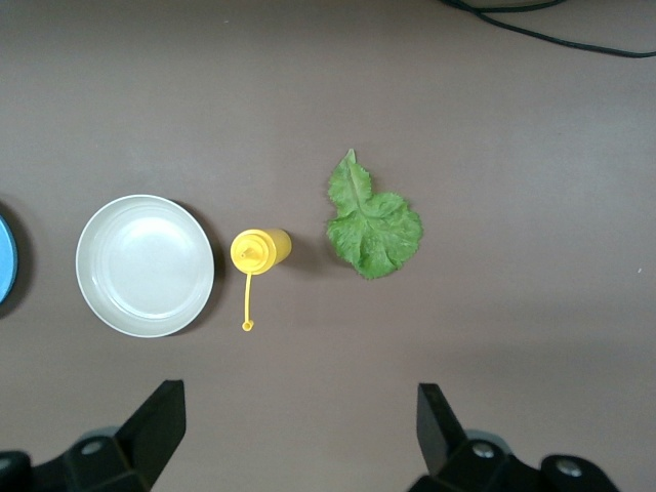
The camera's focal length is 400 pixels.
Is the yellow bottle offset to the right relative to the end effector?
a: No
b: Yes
a
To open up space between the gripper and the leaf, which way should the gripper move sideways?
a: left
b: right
a
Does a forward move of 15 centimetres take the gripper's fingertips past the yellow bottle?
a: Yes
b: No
b
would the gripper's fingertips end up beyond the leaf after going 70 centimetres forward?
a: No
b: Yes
b
